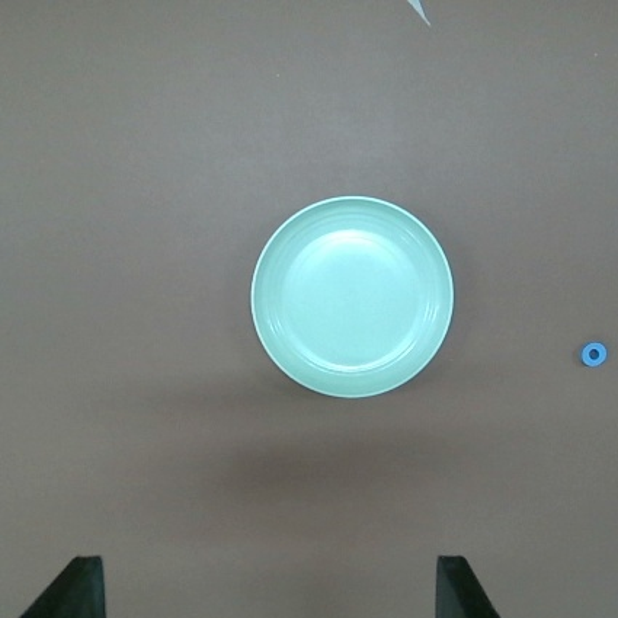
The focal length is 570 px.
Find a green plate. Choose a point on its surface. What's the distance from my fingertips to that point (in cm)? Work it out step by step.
Where the fingertips would meet: pixel (271, 568), depth ≈ 16.4 cm
Green plate: pixel (354, 298), depth ≈ 57.1 cm
Ahead = object depth - fingertip depth = 57.1 - 16.4 = 40.7 cm
Right of the fingertips ≈ 5.8 cm
Down from the fingertips ≈ -11.9 cm
Distance = √(ahead² + right² + down²) = √(40.7² + 5.8² + (-11.9)²) = 42.8 cm
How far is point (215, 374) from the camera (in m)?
0.592
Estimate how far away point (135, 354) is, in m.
0.590
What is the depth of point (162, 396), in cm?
59.8
